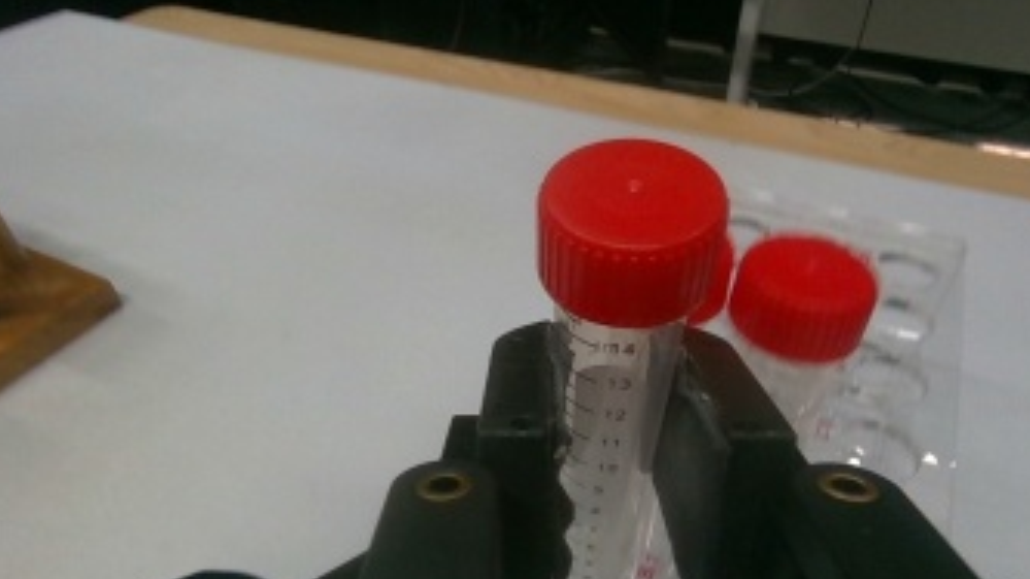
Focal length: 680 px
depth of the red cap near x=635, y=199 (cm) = 6.0
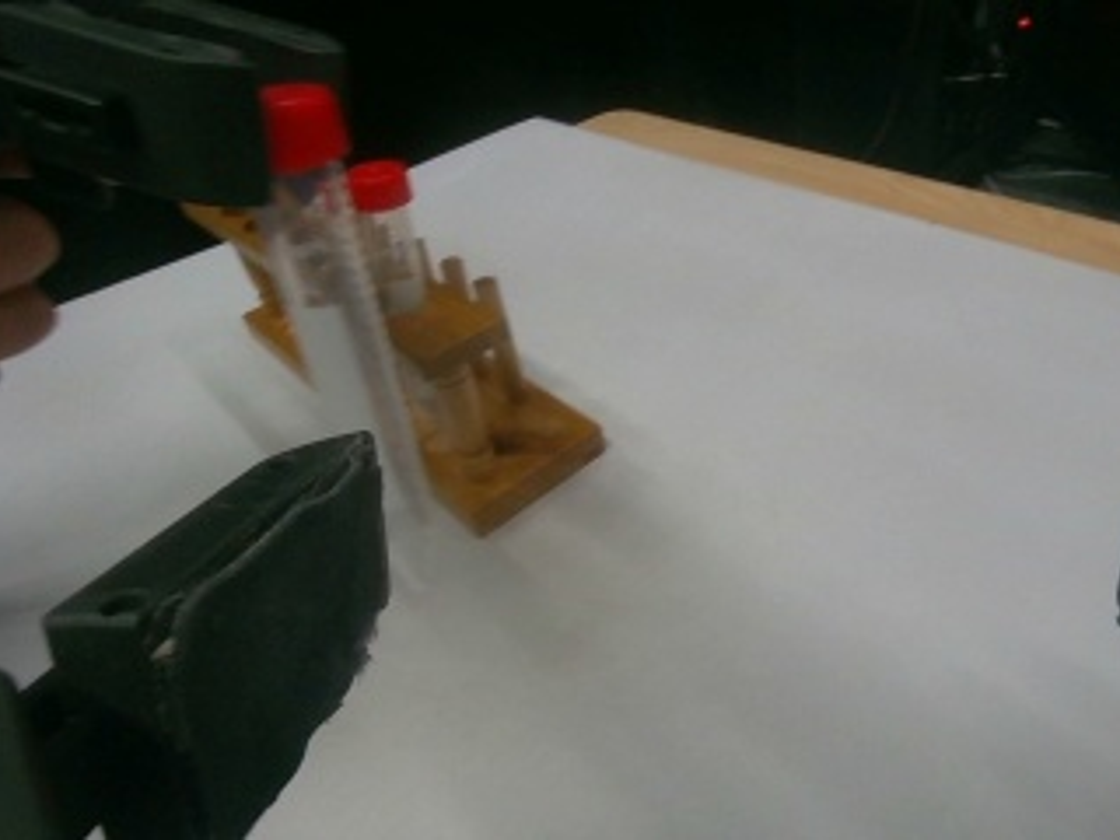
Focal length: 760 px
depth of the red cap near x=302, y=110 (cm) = 12.7
